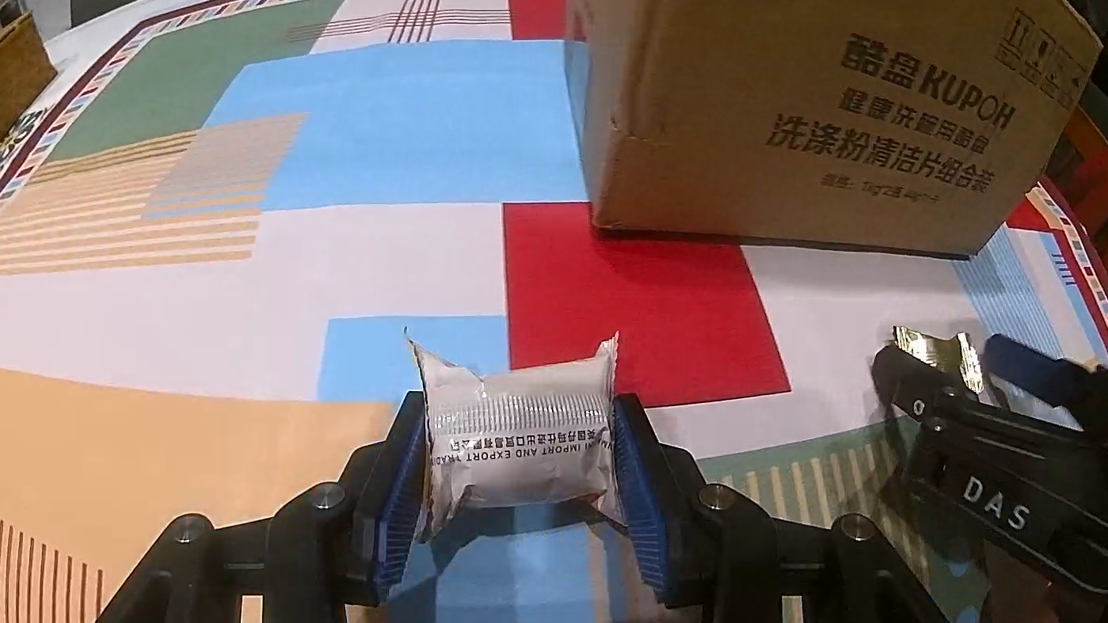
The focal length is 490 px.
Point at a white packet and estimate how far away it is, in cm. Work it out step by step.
Pixel: (524, 434)
Opposite edges: (427, 439), (611, 433)
Size in pixels = √((611 − 427)² + (439 − 433)²) = 184 px
Physical size ≈ 4.0 cm
Depth = focal length × physical size / size in pixels = 490 × 4.0 / 184 = 10.7 cm
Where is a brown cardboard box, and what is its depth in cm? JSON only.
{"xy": [814, 52], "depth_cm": 11.2}
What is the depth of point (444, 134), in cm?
21.8
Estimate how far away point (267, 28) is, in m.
0.311
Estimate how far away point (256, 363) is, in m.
0.146
